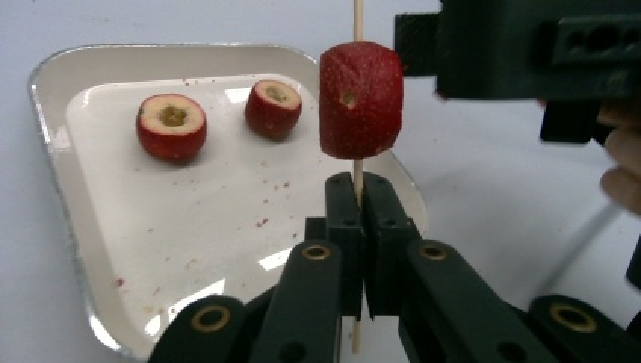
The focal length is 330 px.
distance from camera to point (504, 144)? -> Close to 28.6 centimeters.
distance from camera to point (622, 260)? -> Close to 24.5 centimeters.
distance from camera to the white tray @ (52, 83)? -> Close to 13.9 centimeters.
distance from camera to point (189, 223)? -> Close to 13.6 centimeters.
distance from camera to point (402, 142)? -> Close to 23.1 centimeters.
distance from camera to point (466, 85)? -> Close to 7.3 centimeters.
